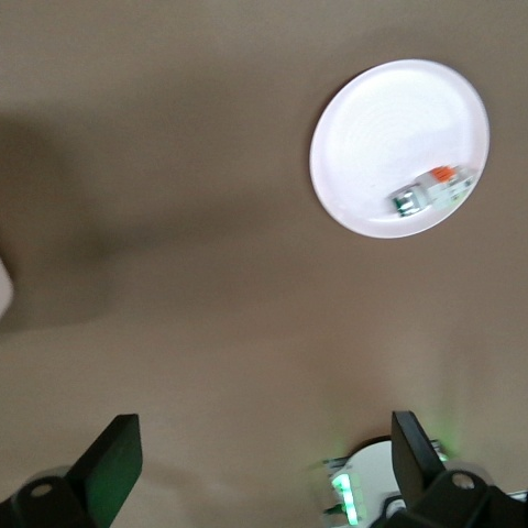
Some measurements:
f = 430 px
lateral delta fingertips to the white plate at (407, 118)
right by 13.0 centimetres

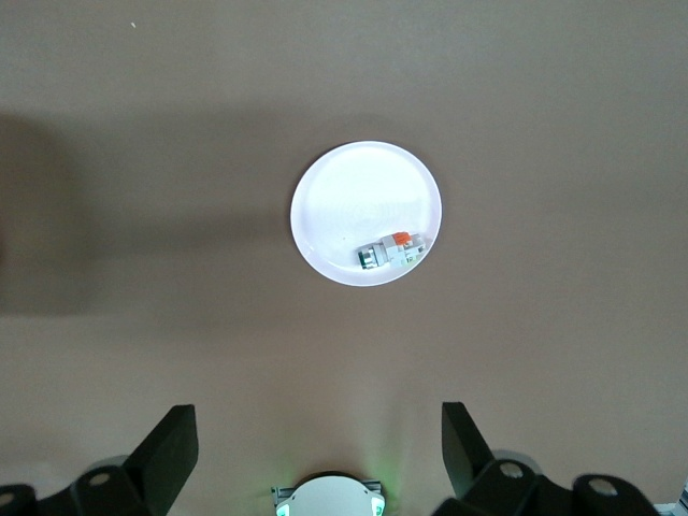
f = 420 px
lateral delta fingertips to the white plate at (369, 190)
right by 4.2 centimetres

